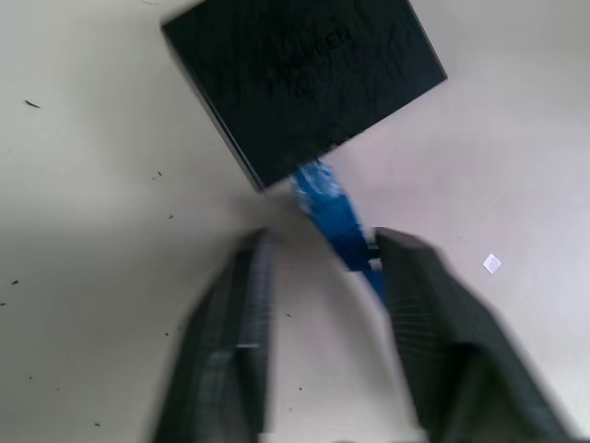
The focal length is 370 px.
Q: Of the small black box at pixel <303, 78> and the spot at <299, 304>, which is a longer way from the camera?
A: The spot at <299, 304> is deeper.
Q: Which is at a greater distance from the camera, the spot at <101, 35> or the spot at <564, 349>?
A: The spot at <564, 349>, it's more distant.
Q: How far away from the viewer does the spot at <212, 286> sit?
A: I'd estimate 0.071 m.
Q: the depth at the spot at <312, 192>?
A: It's about 0.090 m away.
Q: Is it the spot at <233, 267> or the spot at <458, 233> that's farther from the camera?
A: Looks like the spot at <458, 233>.
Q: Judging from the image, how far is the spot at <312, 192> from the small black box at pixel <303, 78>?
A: It comes to 0.026 m.
